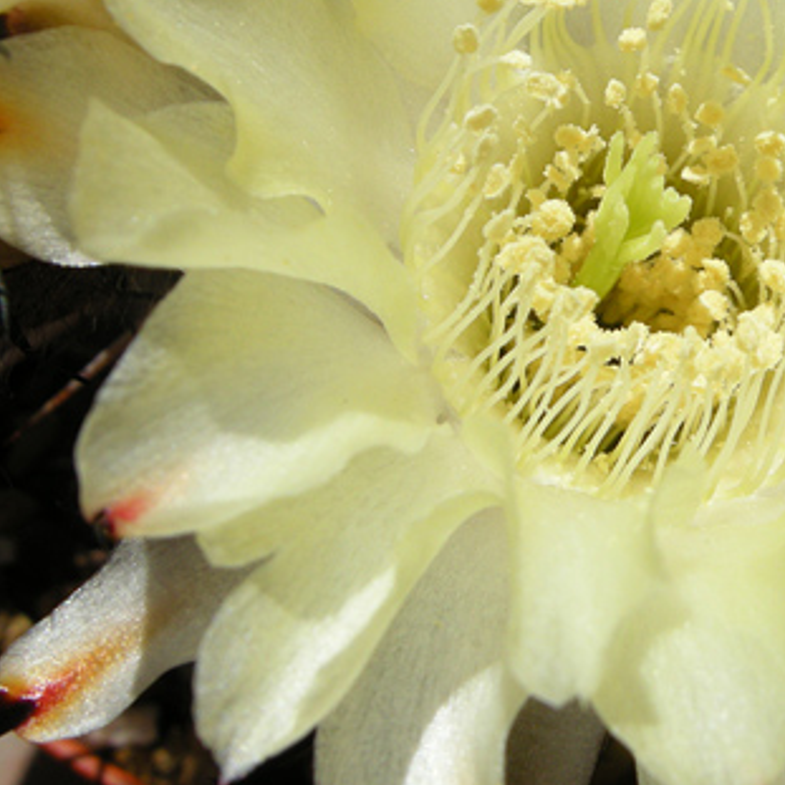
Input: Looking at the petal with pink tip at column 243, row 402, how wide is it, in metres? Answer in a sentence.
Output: The breadth of the petal with pink tip at column 243, row 402 is about 0.012 meters.
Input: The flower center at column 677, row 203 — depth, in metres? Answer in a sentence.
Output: From the viewpoint of this photo, the flower center at column 677, row 203 is 0.102 meters away.
